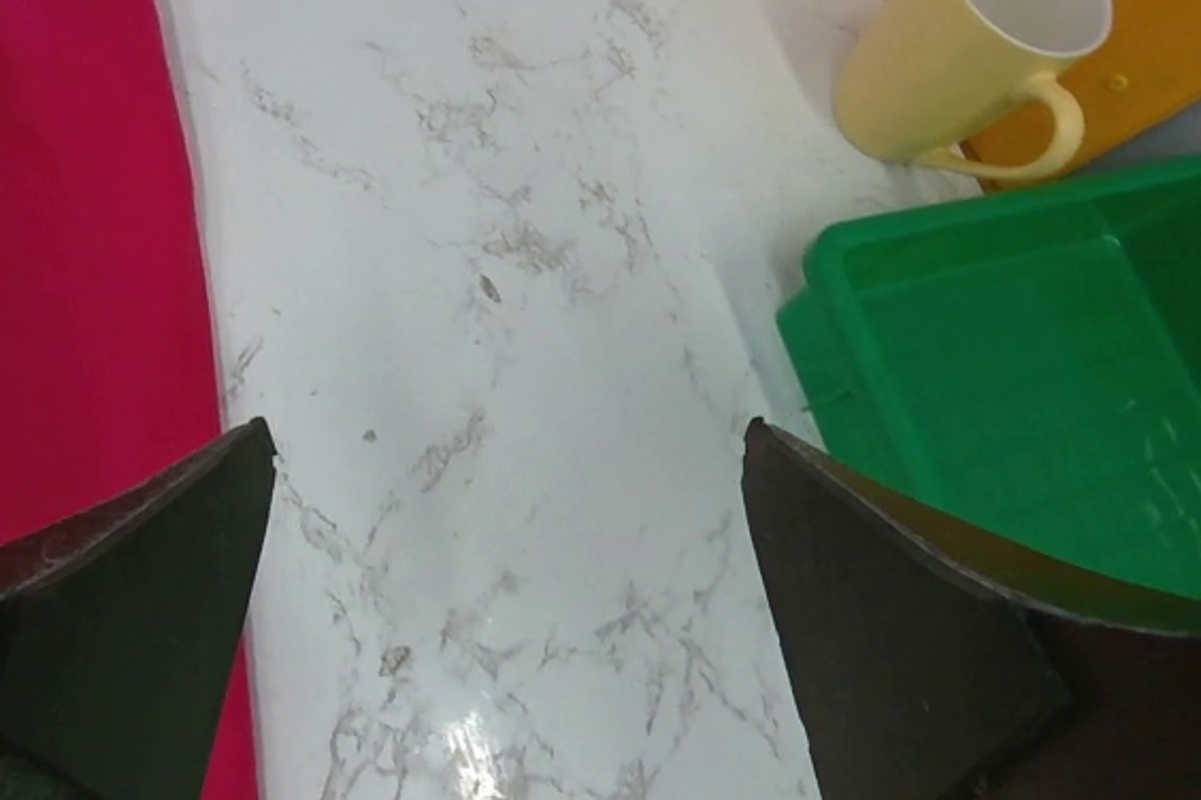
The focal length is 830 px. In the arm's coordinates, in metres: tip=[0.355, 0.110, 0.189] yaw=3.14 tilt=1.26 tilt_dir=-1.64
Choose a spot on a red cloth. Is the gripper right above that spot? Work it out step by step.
Red cloth: at (24, 328)
Spot straight below the gripper: (419, 560)
Offset right in the picture ≈ -0.147 m
Offset up in the picture ≈ 0.077 m
Picture right, in the arm's axes = (cos(yaw), sin(yaw)) = (cos(3.14), sin(3.14)) = (-1.000, 0.002)
Picture up, in the arm's axes = (-sin(yaw), cos(yaw)) = (-0.002, -1.000)
Move = offset right × picture right + offset up × picture up = -0.147 × (-1.000, 0.002) + 0.077 × (-0.002, -1.000) = (0.147, -0.077) m
Goal = tip + move = (0.355, 0.110) + (0.147, -0.077) = (0.502, 0.033) m
Distance to move = √(0.147² + (-0.077)²) = 0.166 m
Lined up (within 0.02 m)? 0.166 ≥ 0.02, so no
